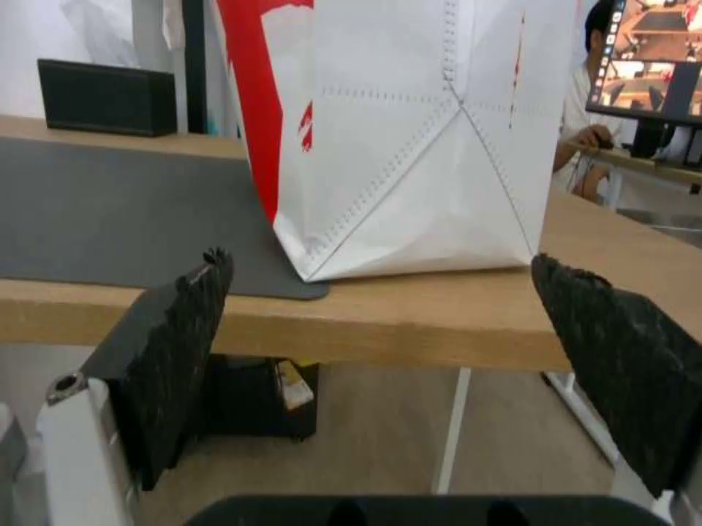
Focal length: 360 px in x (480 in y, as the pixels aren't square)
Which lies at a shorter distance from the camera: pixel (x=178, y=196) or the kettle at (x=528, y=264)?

no kettle visible

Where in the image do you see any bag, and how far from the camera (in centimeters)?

(x=409, y=147), 22.5 cm

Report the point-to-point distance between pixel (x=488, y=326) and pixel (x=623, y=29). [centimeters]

122.9 cm

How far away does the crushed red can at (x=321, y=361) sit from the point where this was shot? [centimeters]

not in the image

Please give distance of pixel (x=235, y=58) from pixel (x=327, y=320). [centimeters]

14.9 cm

